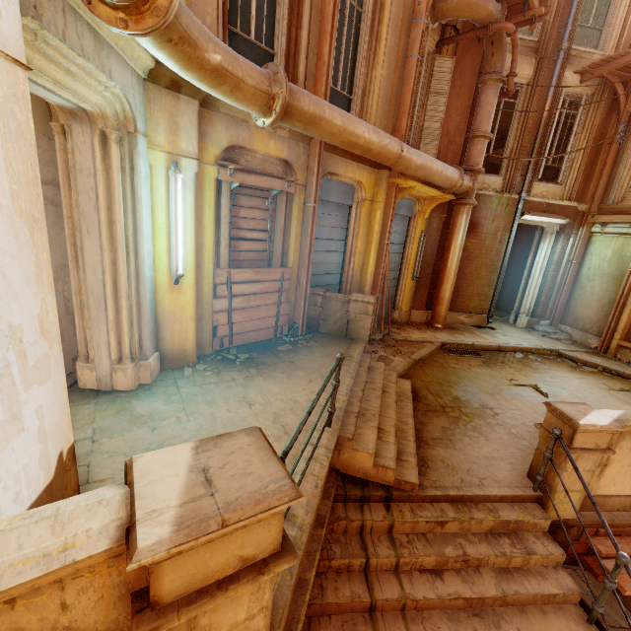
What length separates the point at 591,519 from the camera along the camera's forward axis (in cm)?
429

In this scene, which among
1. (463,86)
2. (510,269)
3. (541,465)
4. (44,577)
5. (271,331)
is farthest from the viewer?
(510,269)

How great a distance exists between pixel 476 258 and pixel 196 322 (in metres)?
9.54

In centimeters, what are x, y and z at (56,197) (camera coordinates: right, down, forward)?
(-320, -146, 390)

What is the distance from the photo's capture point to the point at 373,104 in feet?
23.4

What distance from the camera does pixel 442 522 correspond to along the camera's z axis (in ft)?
12.6

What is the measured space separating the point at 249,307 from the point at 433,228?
7.19 m

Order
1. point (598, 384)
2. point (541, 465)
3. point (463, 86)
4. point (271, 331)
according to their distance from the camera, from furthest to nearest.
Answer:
point (463, 86) > point (598, 384) > point (271, 331) > point (541, 465)

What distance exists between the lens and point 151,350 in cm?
461

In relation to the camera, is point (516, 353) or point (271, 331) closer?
point (271, 331)

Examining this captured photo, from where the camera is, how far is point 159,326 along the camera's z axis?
4.70 metres

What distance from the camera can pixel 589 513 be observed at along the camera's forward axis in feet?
14.3

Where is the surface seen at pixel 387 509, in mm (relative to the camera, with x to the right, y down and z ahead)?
(894, 2390, 3893)

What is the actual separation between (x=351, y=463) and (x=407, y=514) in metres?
0.86

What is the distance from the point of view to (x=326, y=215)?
724cm

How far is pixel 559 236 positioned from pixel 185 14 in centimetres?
1268

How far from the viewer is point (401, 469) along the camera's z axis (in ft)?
13.7

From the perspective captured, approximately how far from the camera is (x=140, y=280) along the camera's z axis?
4176 mm

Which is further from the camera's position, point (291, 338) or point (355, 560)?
point (291, 338)

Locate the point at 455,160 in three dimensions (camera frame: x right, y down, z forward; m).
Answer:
(4.33, -4.79, 9.73)

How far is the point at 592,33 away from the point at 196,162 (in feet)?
43.1

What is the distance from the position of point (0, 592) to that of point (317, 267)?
684cm

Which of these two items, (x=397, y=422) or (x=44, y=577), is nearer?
(x=44, y=577)
